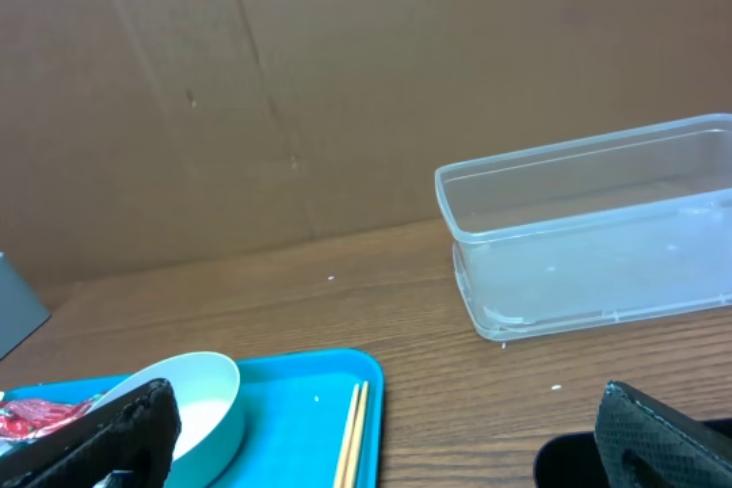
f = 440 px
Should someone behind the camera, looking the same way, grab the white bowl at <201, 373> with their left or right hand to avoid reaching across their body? Left
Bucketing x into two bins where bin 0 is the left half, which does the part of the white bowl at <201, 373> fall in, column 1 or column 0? Column 0
